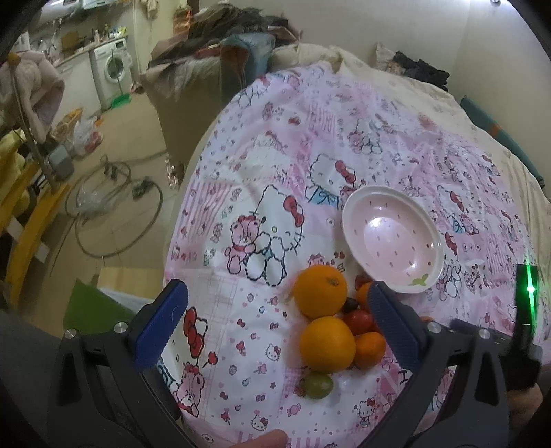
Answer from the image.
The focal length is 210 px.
**Question:** Roughly how far is pixel <138, 202> from pixel <120, 240> in the actual scene? No need to be exact.
**Answer:** 0.22 metres

**Question:** Give me the direct distance from pixel <351, 292> to pixel <373, 215>. No need to be exact.
**Answer:** 0.15 metres

**Question:** Depth estimate for pixel <153, 284>, please. No need to be exact.
**Answer:** 0.54 metres

**Question:** I want to know how far pixel <279, 312> is from the camera. No need to be exact.
**Answer:** 0.22 metres

**Question:** How far is pixel <120, 240> from where the picture was taken? No need to be exact.
**Answer:** 0.76 metres

**Question:** Find the distance between pixel <216, 290> and pixel <279, 312>. No need to be exact.
**Answer:** 0.07 metres

**Question:** How far off is pixel <373, 215> from whoever took this picture? No need to be exact.
**Answer:** 0.34 metres

